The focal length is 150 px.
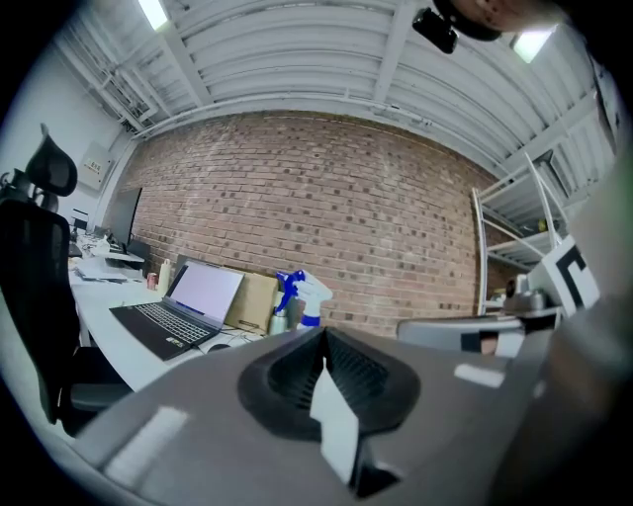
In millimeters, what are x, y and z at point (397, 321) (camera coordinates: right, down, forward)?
(458, 410, 781)

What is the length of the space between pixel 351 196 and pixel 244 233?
708mm

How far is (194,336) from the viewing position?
1.118 feet

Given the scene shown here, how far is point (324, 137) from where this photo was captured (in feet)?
3.25

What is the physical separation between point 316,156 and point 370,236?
0.68m

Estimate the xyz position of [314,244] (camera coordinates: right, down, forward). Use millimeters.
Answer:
(-32, -45, 850)

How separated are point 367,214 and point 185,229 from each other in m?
1.27

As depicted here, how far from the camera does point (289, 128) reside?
3.302 ft

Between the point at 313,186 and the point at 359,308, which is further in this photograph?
the point at 313,186

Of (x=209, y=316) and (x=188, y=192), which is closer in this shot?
(x=209, y=316)

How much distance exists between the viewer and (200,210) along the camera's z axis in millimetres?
885

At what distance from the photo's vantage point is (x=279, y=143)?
3.203ft

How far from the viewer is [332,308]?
0.79 metres

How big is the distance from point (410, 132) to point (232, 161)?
5.159 ft

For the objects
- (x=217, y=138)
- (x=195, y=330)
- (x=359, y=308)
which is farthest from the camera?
(x=217, y=138)

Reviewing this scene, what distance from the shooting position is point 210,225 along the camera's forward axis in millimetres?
866

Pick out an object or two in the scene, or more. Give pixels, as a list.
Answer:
- spray bottle (313, 298)

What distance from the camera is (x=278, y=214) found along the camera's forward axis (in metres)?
0.88
